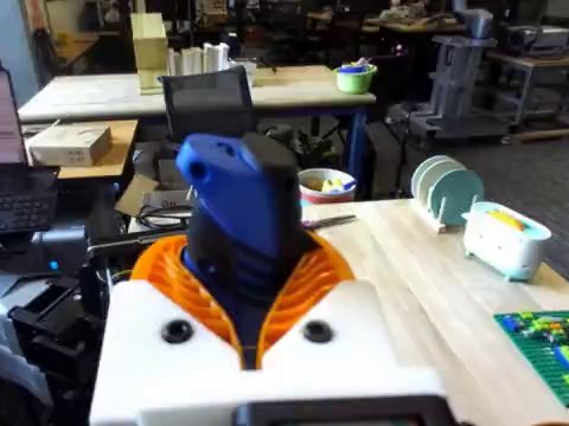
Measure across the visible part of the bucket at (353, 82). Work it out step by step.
Real size ~ 16.1 cm
Opposite edges: (336, 82), (371, 79)
Apparent size = sqrt((371 - 336)**2 + (82 - 79)**2) = 35 px
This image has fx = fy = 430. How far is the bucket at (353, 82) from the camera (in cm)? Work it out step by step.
Depth = focal length * real size / apparent size = 430 * 16.1 / 35 = 197.8 cm
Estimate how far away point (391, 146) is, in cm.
316.5
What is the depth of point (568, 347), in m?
0.56
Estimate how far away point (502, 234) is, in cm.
68.7
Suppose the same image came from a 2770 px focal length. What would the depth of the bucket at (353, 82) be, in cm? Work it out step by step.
Depth = focal length * real size / apparent size = 2770 * 16.1 / 35 = 1274.2 cm
